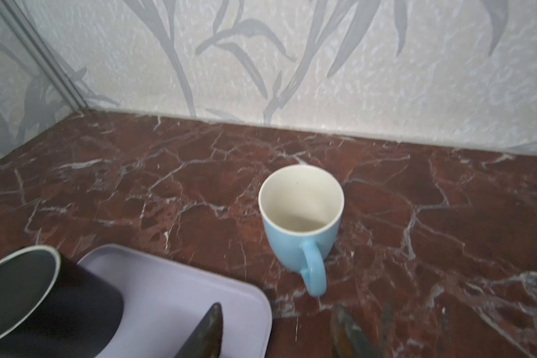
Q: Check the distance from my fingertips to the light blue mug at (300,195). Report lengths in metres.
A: Around 0.168 m.
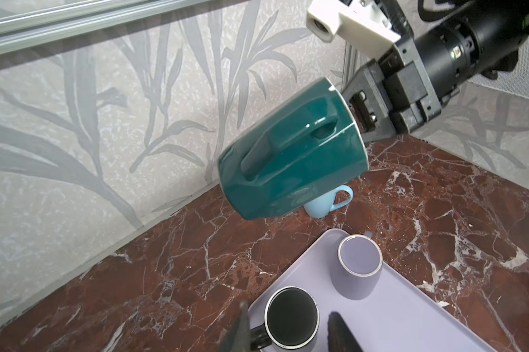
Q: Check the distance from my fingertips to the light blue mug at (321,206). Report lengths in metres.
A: Around 0.418 m.
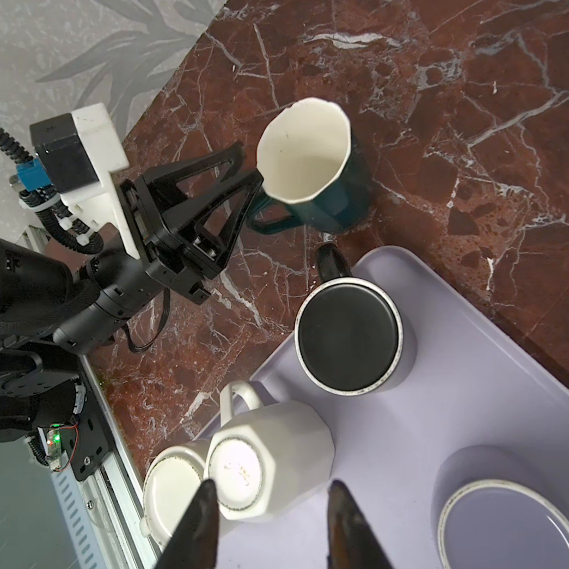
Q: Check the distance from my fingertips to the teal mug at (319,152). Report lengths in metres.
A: Around 0.280 m.
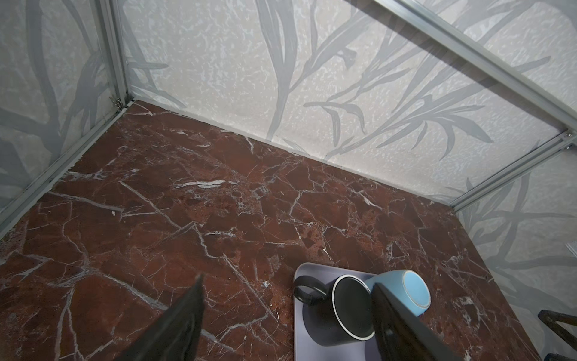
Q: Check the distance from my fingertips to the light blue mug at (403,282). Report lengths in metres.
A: Around 0.339 m.
